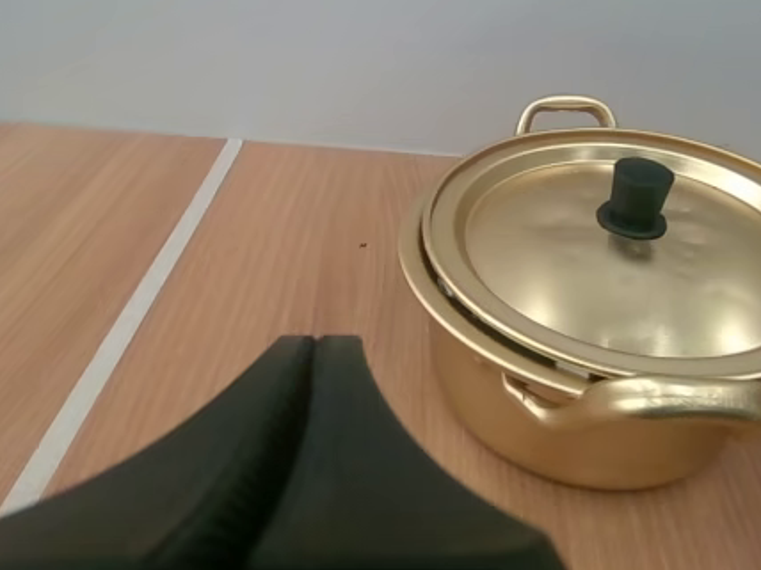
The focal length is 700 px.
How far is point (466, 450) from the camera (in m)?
0.28
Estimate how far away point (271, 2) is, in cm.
44.3
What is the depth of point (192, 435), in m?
0.08
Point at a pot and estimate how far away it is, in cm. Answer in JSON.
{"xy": [607, 345], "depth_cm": 22.8}
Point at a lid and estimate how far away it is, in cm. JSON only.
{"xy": [623, 251], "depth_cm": 26.3}
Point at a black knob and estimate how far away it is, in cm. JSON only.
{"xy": [632, 215], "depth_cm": 26.7}
